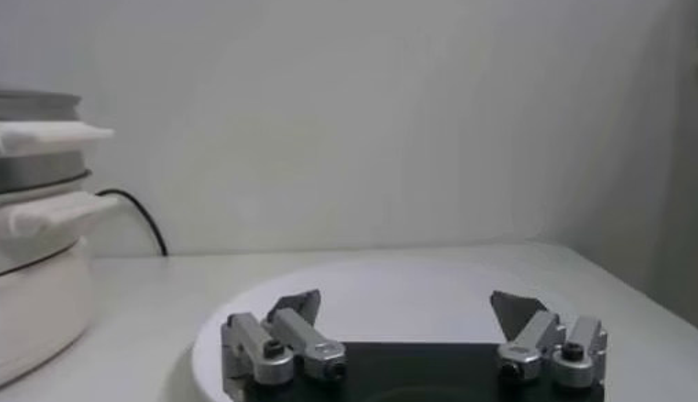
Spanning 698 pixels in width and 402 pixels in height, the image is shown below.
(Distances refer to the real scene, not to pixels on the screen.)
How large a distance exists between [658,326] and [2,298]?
1.794 feet

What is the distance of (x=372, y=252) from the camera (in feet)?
2.202

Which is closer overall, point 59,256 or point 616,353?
point 616,353

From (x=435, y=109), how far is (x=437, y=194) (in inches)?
4.96

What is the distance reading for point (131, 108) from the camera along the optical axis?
64.9cm

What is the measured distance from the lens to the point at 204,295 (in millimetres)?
536

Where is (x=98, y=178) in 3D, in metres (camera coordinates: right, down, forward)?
(-0.353, -0.033, 0.667)

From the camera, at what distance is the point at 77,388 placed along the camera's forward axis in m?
0.361

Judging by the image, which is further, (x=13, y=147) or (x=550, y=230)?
(x=550, y=230)

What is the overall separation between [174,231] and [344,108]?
1.009 feet

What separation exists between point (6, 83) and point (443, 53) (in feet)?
1.982

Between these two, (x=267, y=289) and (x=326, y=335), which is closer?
(x=326, y=335)

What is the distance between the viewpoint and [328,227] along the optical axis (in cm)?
67.9

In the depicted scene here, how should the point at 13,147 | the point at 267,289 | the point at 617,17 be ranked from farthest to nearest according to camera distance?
the point at 617,17, the point at 267,289, the point at 13,147

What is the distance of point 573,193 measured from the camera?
66.9cm

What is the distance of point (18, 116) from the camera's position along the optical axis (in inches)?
13.89

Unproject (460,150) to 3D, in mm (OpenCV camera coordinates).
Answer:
(167, -75, 657)

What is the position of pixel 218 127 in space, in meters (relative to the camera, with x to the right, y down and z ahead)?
(-0.183, -0.104, 0.652)

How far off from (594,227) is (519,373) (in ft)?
2.082

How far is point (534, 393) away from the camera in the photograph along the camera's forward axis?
0.132m

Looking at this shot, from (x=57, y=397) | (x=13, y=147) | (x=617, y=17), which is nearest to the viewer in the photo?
(x=13, y=147)

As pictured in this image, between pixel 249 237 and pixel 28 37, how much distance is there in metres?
0.398

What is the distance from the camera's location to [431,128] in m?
0.650
